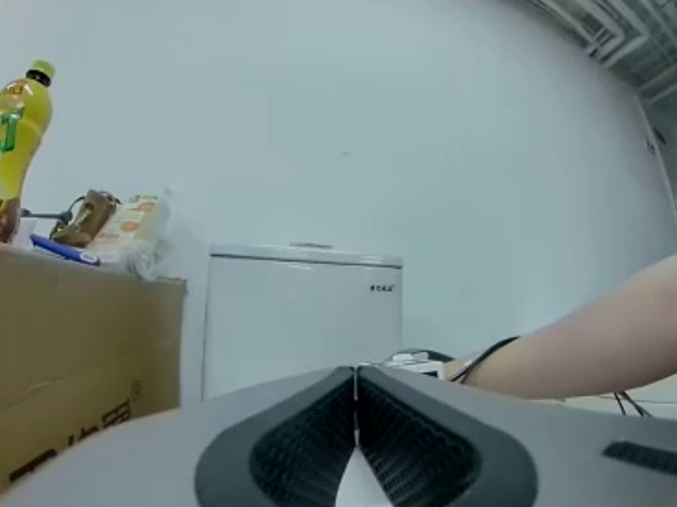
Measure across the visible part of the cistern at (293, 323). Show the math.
Physical span: about 34.4 cm
Edge pixels: (204, 322), (400, 326)
Span in the image = sqrt((400 - 204)^2 + (326 - 322)^2) = 196 px
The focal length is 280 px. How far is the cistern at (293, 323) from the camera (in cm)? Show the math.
Depth = focal length * physical span / span in the image = 280 * 34.4 / 196 = 49.1 cm
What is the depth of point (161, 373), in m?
0.444
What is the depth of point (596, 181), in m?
1.194
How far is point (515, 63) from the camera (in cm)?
119.3
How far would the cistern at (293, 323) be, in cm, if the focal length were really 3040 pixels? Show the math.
Depth = focal length * physical span / span in the image = 3040 * 34.4 / 196 = 533.6 cm
